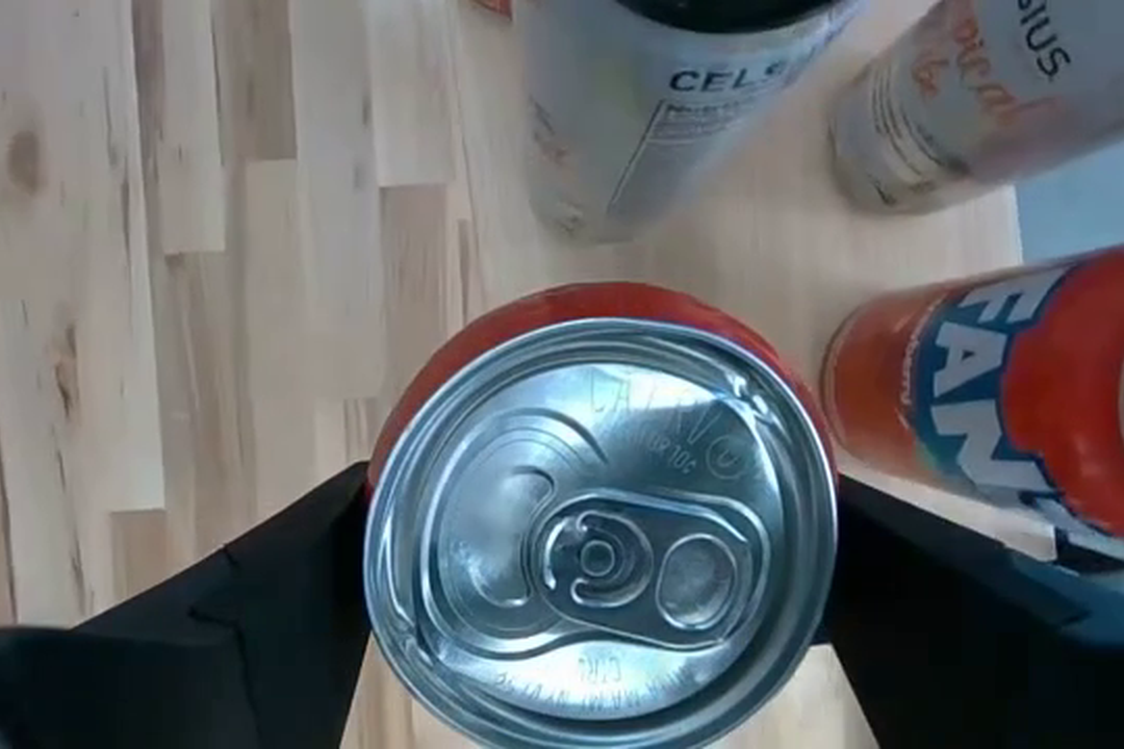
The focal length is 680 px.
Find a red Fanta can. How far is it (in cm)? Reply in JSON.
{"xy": [604, 510], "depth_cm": 8.3}
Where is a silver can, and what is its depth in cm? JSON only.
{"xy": [698, 94], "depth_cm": 10.2}
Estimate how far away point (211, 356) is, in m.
0.383
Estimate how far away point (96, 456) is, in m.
0.382
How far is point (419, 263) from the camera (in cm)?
38.5
